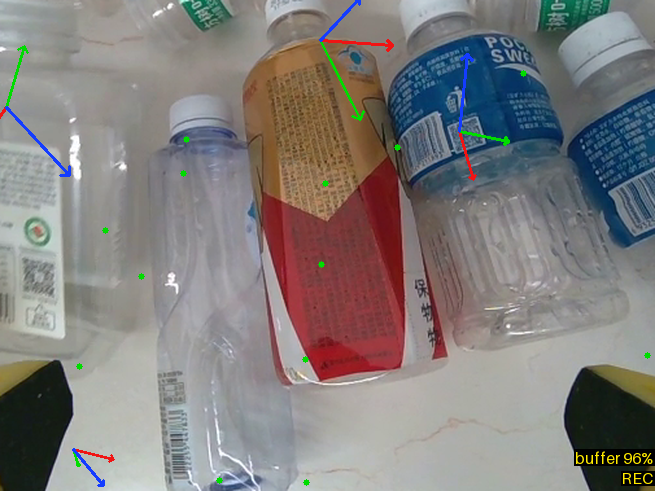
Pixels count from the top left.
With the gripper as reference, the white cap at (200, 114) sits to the left.
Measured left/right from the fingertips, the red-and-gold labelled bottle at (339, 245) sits 0.008 m to the right.
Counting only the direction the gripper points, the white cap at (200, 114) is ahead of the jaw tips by 0.169 m.
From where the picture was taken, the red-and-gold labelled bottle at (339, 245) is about 0.184 m away.
